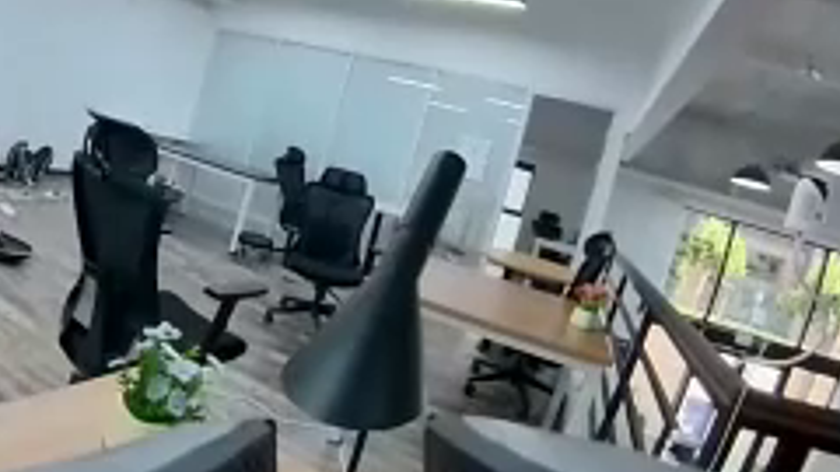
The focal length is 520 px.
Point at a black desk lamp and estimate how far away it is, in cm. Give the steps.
Pixel: (358, 379)
Opposite edges: (281, 381), (422, 406)
Size in pixels = sqrt((422 - 281)^2 + (406 - 381)^2) = 143 px
Real size: about 12.9 cm
Depth = focal length * real size / size in pixels = 520 * 12.9 / 143 = 46.9 cm
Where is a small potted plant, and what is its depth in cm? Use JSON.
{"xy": [162, 389], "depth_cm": 63.8}
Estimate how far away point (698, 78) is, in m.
2.681
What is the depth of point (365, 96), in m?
5.757
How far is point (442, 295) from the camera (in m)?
2.155
